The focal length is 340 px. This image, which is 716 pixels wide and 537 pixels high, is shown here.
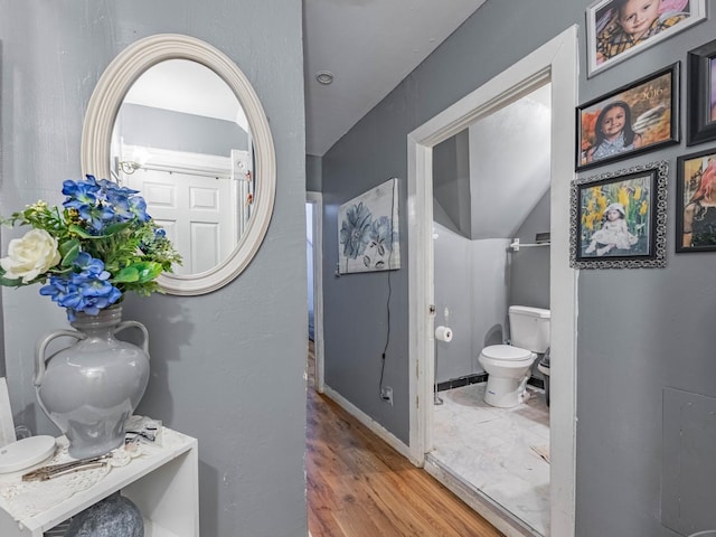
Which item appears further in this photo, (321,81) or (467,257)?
(467,257)

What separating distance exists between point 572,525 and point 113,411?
154 cm

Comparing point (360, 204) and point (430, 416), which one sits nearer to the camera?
point (430, 416)

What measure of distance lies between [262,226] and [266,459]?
0.80 metres

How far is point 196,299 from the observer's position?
1.05 meters

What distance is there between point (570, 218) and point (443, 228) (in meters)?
1.99

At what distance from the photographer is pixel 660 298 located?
3.26 ft

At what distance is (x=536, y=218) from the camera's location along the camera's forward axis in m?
3.30

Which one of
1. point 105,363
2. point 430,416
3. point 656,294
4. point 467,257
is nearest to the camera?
point 105,363

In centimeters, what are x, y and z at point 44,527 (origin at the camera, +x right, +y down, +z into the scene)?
(-51, 42, 54)

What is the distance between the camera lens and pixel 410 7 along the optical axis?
1559mm

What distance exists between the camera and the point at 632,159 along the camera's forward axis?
105 cm

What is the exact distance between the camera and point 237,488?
1.12 m

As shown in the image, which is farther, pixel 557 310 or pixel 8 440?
pixel 557 310

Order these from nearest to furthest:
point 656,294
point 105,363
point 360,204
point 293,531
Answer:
point 105,363 → point 656,294 → point 293,531 → point 360,204

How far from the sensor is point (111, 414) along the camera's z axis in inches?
27.3

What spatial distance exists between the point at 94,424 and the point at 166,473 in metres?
0.23

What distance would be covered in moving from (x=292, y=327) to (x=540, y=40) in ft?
4.80

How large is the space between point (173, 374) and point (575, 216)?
1447 mm

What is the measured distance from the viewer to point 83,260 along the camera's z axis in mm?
643

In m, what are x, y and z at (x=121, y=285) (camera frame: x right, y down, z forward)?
(-0.51, 0.04, 0.72)

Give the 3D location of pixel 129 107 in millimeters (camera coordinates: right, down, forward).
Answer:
(-651, -457, 953)

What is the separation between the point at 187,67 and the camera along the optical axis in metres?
1.03
